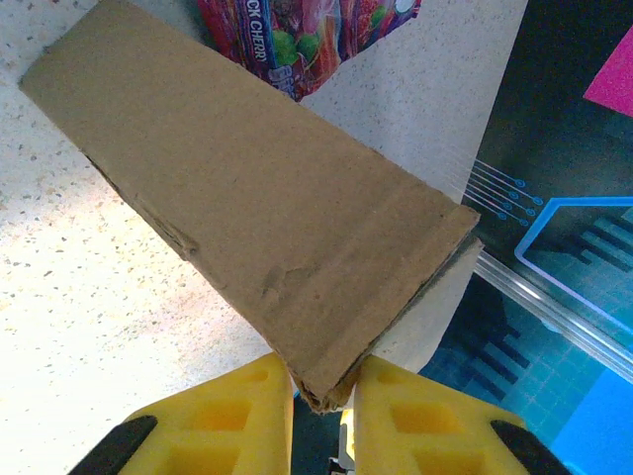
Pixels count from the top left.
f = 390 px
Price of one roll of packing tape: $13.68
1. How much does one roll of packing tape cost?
One roll of packing tape costs $13.68.
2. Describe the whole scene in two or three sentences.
A yellow gripper at the bottom of the picture holds one end of a flat brown piece of cardboard over a pale speckled surface. A shiny, colourful packet with fruit pictured on it lies near the top. On the right is a dark and blue area with circuit-like line graphics and a bit of bright pink at the edge.
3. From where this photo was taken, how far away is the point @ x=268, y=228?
3.6 inches
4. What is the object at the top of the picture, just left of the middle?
A shiny packet with fruit pictured on it
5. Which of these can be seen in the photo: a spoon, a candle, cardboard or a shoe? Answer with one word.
Cardboard
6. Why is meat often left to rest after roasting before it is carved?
Resting helps the meat keep more of its juices when it is cut.
